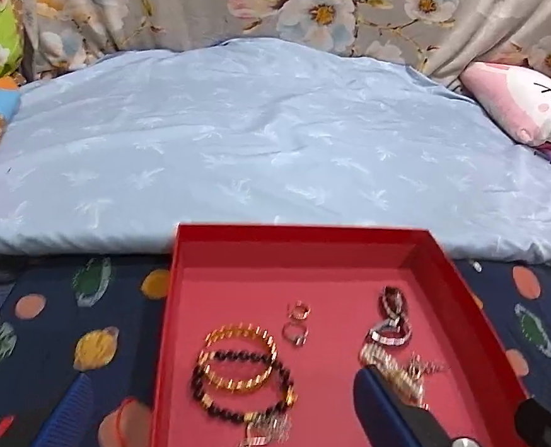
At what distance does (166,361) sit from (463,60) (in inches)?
45.79

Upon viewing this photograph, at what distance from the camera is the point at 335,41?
1027 millimetres

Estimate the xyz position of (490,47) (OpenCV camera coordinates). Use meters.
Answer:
(0.669, -0.545, 0.963)

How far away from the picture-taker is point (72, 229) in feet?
1.064

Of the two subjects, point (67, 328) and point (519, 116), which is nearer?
point (67, 328)

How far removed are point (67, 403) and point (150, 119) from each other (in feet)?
1.810

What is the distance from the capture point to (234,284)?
1.115ft

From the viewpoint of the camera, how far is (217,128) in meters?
0.562

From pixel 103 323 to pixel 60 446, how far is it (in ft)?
0.757

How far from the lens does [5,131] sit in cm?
51.2

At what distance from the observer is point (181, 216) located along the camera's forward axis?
0.362 meters

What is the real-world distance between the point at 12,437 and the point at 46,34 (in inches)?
44.01

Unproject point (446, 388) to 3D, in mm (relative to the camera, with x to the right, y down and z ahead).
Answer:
(140, 125, 266)

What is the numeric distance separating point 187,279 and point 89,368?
12.0 cm

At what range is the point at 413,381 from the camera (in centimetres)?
25.4

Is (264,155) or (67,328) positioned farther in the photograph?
(264,155)

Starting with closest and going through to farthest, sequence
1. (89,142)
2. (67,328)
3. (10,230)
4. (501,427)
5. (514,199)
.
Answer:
(501,427) < (67,328) < (10,230) < (89,142) < (514,199)

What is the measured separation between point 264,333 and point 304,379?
0.154ft

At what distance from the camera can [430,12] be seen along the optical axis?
942 mm

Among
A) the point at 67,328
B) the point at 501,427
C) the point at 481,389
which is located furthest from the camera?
the point at 67,328

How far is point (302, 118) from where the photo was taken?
0.645m

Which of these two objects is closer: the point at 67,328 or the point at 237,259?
the point at 67,328

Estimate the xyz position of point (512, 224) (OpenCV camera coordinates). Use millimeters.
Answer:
(312, -7, 440)
